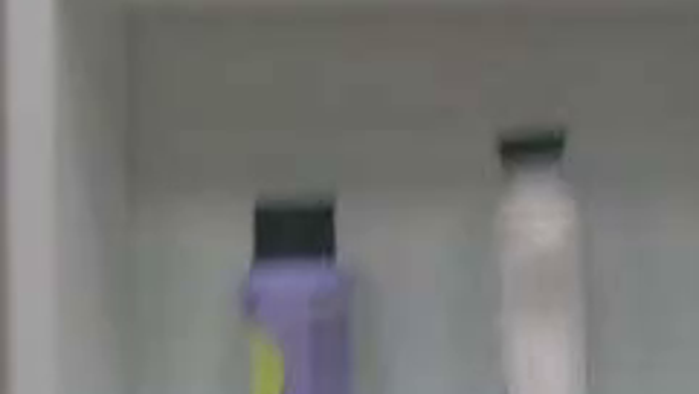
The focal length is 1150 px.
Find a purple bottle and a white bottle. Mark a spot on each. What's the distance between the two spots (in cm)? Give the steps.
Purple bottle: at (297, 343), depth ≈ 45.3 cm
White bottle: at (543, 314), depth ≈ 45.9 cm
Gap in the image plane ≈ 9.8 cm
Depth gap = 45.9 − 45.3 = 0.6 cm
Distance = √(gap in the image plane² + depth gap²) = √(9.8² + 0.6²) = 9.8 cm
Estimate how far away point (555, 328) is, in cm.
46.0
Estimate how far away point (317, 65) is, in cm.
52.1
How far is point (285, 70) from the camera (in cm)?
52.1
